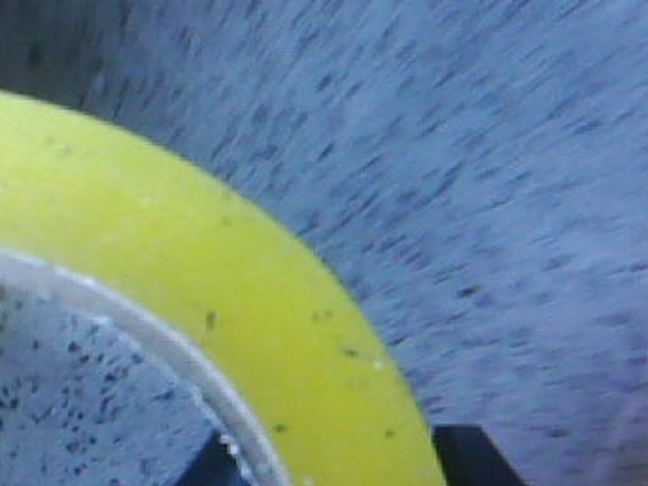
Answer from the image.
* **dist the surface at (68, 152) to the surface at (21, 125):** 5 millimeters
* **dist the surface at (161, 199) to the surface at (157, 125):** 104 millimeters
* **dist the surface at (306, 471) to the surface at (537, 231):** 108 millimeters
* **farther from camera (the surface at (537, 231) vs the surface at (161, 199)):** the surface at (537, 231)
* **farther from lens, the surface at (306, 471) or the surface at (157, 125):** the surface at (157, 125)
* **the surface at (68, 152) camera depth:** 85 millimeters
